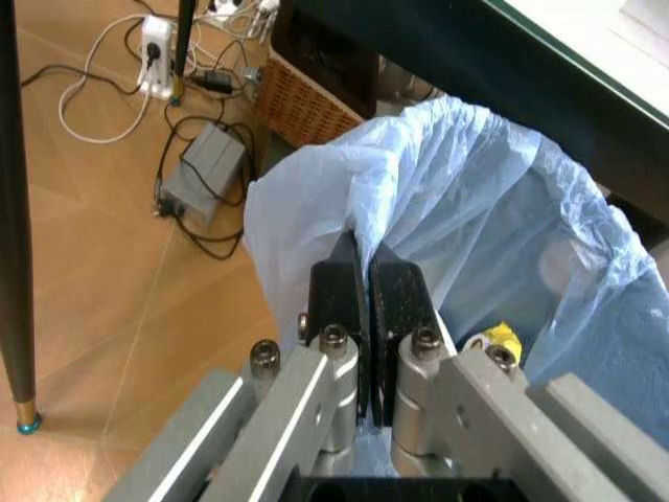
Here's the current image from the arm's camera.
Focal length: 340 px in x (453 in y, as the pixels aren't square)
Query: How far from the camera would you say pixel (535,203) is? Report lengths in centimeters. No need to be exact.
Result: Around 21 cm.
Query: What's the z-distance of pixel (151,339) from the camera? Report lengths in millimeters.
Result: Looks like 751 mm.
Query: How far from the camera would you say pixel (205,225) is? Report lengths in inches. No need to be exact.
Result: That's 36 in.
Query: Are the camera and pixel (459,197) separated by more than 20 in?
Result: no
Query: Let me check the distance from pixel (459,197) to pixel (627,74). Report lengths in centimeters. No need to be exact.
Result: I'd say 10 cm.
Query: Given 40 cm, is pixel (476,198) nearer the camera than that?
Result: yes
